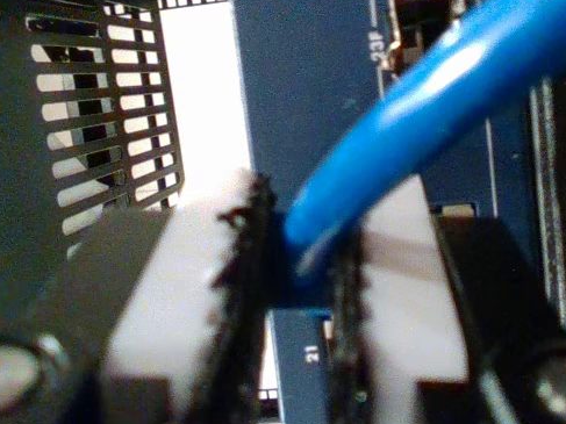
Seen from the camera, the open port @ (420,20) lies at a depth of 11.2 centimetres.
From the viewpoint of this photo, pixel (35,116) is 35.3 centimetres away.
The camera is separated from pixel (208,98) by 72.3 centimetres.
